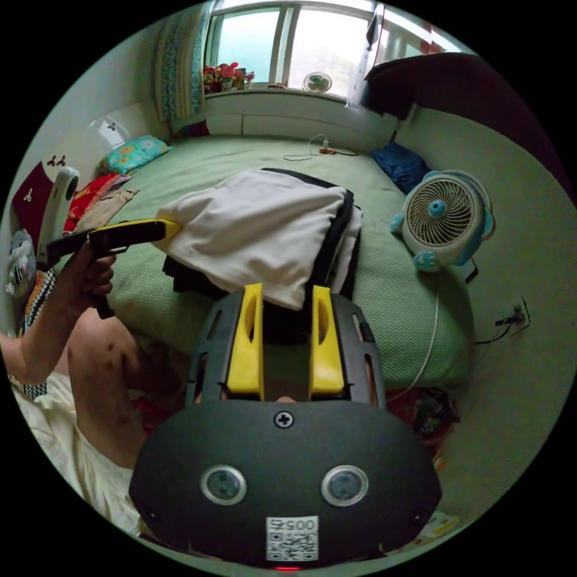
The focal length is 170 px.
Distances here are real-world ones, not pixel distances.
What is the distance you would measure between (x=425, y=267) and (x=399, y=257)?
93mm

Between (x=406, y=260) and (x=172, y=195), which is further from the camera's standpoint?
(x=172, y=195)

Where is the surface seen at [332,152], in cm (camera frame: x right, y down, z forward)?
(33.2, -109.5, 104.0)

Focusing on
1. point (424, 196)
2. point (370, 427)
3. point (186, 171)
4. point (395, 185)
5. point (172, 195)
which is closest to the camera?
point (370, 427)

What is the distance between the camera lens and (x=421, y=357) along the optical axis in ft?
1.13

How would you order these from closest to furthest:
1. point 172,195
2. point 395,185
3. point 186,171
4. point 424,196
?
1. point 424,196
2. point 172,195
3. point 186,171
4. point 395,185

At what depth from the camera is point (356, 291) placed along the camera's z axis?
1.313ft

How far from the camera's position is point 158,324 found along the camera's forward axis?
1.113 feet

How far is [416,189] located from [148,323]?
953 millimetres

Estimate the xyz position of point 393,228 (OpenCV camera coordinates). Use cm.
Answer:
(38.4, -23.3, 53.2)

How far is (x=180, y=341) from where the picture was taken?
1.120 feet

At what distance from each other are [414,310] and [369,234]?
29.3 cm

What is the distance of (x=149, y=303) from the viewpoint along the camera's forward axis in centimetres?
34.1

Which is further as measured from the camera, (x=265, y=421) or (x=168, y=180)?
(x=168, y=180)

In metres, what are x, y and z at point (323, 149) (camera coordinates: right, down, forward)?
(0.257, -1.109, 1.023)

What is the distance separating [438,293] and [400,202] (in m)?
0.58

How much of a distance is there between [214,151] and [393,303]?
1499 millimetres

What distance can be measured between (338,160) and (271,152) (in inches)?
18.78

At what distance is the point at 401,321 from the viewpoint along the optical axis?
1.241 feet

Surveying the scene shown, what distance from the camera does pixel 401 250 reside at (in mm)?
498

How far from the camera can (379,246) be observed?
497 millimetres

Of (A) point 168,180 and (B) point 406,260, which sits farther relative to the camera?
(A) point 168,180

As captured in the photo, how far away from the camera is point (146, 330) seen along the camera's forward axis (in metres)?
0.36
